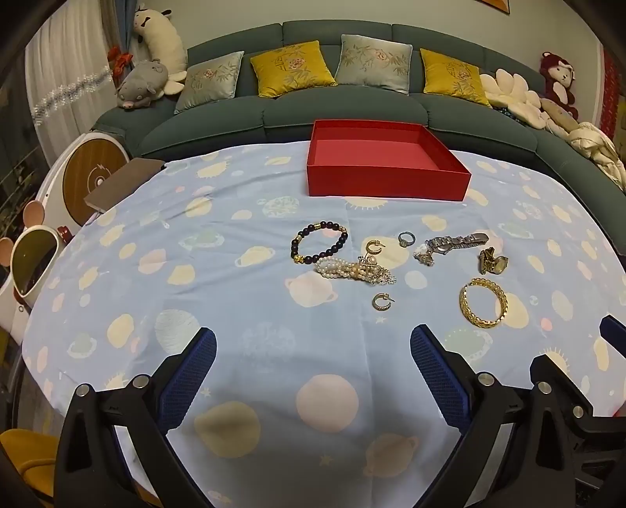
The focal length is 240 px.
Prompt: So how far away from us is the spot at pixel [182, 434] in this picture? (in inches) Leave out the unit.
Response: 5.4

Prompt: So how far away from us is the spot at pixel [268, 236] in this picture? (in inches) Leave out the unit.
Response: 11.4

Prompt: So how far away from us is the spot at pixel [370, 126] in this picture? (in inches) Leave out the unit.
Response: 17.9

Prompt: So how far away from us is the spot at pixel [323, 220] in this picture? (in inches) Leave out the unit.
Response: 11.8

